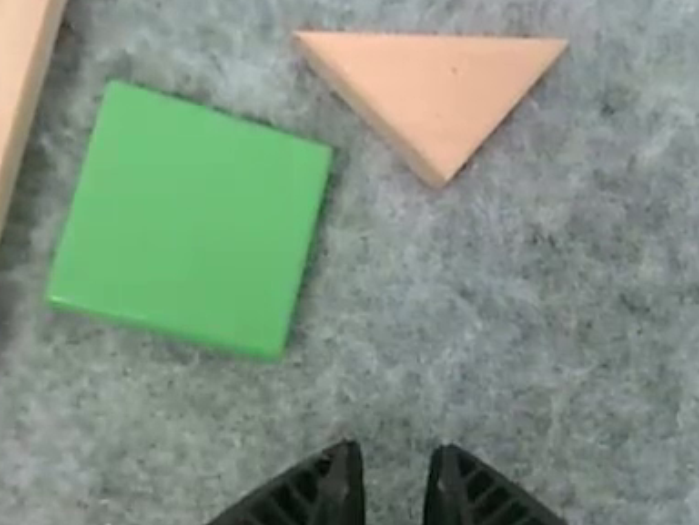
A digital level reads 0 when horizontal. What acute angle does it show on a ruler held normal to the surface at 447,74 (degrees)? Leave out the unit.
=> 90
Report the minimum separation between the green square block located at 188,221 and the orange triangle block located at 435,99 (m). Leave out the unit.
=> 0.009
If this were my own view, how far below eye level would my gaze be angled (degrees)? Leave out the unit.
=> 77
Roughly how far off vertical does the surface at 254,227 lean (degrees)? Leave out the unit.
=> 89
